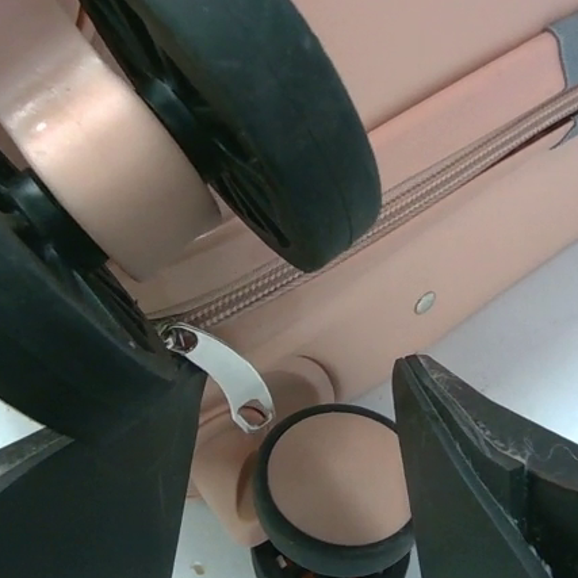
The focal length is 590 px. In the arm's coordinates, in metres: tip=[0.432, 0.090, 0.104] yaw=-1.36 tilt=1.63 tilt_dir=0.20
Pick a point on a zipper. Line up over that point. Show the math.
Zipper: at (454, 172)
Spot straight below the gripper: (317, 447)
Error right in the image ~ 0.049 m
Error up in the image ~ 0.056 m
Image right, in the arm's axes = (cos(yaw), sin(yaw)) = (cos(-1.36), sin(-1.36)) = (0.209, -0.978)
Image up, in the arm's axes = (-sin(yaw), cos(yaw)) = (0.978, 0.209)
Move = error right * image right + error up * image up = 0.049 * (0.209, -0.978) + 0.056 * (0.978, 0.209) = (0.065, -0.036) m
Goal = tip + move = (0.432, 0.090) + (0.065, -0.036) = (0.497, 0.054) m
Distance to move = sqrt(0.065**2 + (-0.036)**2) = 0.074 m
Lined up to begin with (within 0.02 m)? 0.074 >= 0.02, so no
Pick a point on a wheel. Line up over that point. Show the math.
Wheel: at (206, 37)
Spot straight below the gripper: (317, 447)
Error right in the image ~ 0.007 m (as if seen from straight overhead; perspective puts the point's pixel left of the landing spot)
Error up in the image ~ -0.030 m (as if seen from straight overhead; perspective puts the point's pixel above the landing spot)
Image right, in the arm's axes = (cos(yaw), sin(yaw)) = (cos(-1.36), sin(-1.36)) = (0.209, -0.978)
Image up, in the arm's axes = (-sin(yaw), cos(yaw)) = (0.978, 0.209)
Move = error right * image right + error up * image up = 0.007 * (0.209, -0.978) + (-0.030) * (0.978, 0.209) = (-0.028, -0.013) m
Goal = tip + move = (0.432, 0.090) + (-0.028, -0.013) = (0.404, 0.077) m
Distance to move = sqrt((-0.028)**2 + (-0.013)**2) = 0.031 m
Lined up to begin with (within 0.02 m)? 0.031 >= 0.02, so no
